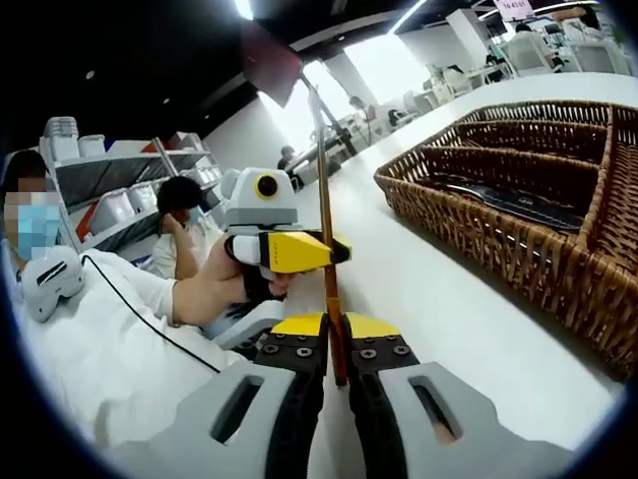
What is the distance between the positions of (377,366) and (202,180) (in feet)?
9.718

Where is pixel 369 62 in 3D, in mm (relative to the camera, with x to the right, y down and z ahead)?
(1029, -3746, 3355)

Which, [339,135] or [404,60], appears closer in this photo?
[339,135]

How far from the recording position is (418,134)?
51.6 cm

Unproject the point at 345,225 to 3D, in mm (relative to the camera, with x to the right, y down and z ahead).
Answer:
(40, -21, 320)

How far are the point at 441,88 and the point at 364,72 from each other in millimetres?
1782

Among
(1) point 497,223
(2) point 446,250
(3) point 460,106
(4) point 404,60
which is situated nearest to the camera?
(1) point 497,223

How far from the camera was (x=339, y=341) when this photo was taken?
0.109 metres

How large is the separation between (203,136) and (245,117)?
3.415 ft

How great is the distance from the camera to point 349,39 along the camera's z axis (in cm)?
309.6

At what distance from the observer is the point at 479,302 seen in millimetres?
103

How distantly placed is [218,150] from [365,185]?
14.730 feet

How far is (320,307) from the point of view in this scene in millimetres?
201

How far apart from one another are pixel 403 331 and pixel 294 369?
0.091 metres

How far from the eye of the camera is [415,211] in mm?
195

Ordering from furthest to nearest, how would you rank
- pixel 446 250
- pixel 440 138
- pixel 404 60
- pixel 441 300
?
pixel 404 60
pixel 440 138
pixel 446 250
pixel 441 300

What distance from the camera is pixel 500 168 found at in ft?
0.440

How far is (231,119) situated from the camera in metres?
3.657

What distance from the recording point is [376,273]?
0.193 m

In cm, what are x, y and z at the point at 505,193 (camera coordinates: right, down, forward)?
(16.7, -3.7, 13.7)

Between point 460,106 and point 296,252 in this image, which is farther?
point 460,106

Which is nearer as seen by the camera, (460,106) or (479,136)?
(479,136)

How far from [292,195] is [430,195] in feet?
0.487
